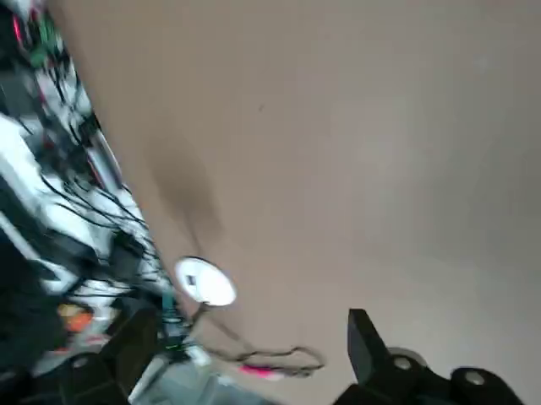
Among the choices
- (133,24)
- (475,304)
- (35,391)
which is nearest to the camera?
(35,391)

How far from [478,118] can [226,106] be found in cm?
27.4

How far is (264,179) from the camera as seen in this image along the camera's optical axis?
1.494ft

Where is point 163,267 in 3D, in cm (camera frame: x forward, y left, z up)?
(73.2, 24.2, -13.4)

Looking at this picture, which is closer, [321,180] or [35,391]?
[35,391]

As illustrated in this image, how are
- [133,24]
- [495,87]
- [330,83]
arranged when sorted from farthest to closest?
[133,24] > [330,83] > [495,87]

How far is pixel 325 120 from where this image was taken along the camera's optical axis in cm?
36.5

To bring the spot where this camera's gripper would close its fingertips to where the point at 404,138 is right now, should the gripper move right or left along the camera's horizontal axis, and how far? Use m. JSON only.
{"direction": "right", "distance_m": 0.147}

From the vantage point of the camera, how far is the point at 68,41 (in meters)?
0.443

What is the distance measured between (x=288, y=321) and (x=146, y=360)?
557mm

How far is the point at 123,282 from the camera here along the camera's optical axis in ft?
2.524

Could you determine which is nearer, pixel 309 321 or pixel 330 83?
pixel 330 83

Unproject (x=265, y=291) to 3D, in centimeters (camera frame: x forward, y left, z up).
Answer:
(62.7, 1.2, -16.1)

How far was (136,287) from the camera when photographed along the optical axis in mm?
780

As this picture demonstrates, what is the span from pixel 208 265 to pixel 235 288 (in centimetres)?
7.5

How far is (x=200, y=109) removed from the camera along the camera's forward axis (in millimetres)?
426

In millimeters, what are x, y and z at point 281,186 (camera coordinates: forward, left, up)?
(451, -14, 28)

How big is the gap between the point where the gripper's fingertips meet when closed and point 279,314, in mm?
527

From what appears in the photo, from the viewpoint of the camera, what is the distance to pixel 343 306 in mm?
559

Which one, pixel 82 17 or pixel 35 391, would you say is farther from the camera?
pixel 82 17

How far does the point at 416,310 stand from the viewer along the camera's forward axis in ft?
1.616

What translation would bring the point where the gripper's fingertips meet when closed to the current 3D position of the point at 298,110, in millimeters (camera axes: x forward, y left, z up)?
(216, -39, 160)

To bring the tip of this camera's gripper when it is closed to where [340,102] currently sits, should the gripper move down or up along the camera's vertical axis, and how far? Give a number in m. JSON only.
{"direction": "up", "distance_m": 0.162}

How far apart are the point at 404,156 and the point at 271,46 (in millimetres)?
183

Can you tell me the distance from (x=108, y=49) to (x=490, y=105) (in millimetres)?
447

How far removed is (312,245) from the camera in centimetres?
49.8

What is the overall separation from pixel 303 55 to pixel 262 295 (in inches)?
17.78
